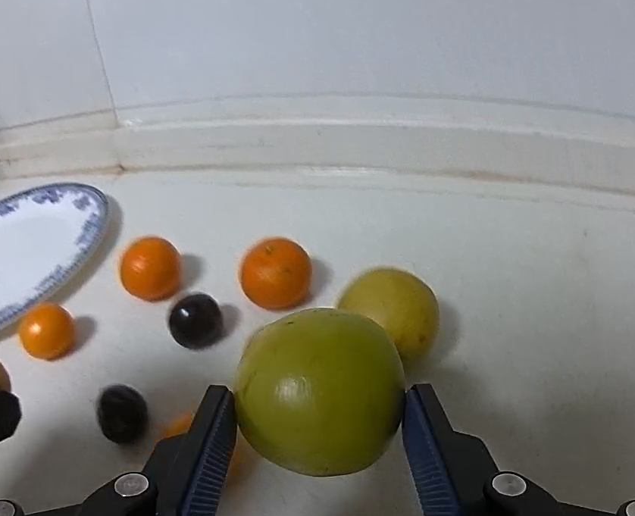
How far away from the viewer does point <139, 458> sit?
19.3 centimetres

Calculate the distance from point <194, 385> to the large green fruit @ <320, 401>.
14.7 centimetres

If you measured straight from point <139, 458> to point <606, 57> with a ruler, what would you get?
40.5 centimetres

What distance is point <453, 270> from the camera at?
28.0 centimetres

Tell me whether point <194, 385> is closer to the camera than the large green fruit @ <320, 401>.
nope

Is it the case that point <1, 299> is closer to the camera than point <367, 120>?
yep

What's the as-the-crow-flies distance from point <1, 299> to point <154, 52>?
25.1 centimetres

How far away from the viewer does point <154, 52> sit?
37.9 centimetres

